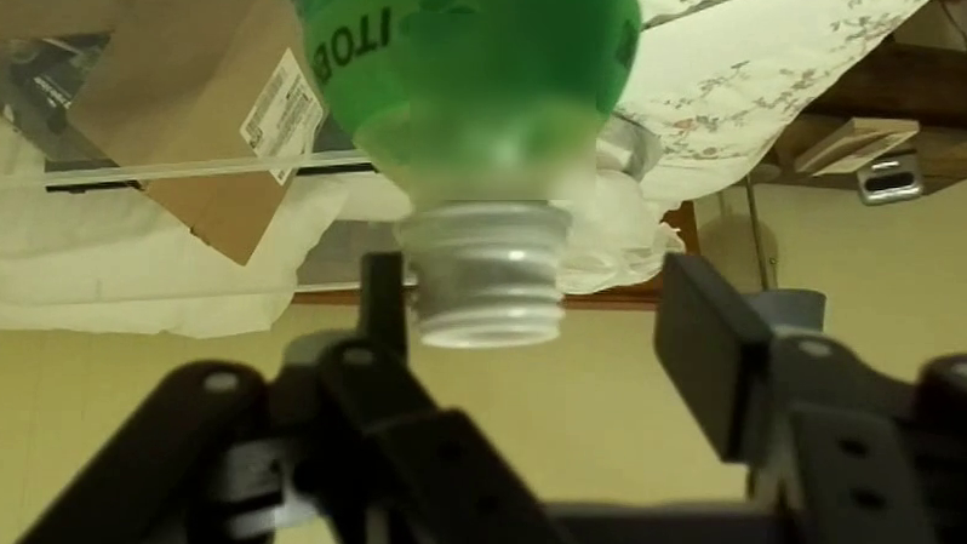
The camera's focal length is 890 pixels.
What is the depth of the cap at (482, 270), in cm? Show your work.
Actual span: about 2.6 cm
Edges: (482, 201), (482, 348)
Span in pixels = 348 - 201 = 147 px
Distance from the camera = focal length * actual span / span in pixels = 890 * 2.6 / 147 = 15.7 cm
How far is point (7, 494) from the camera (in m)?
1.379
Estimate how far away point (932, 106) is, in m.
1.745
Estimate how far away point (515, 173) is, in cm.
14.9
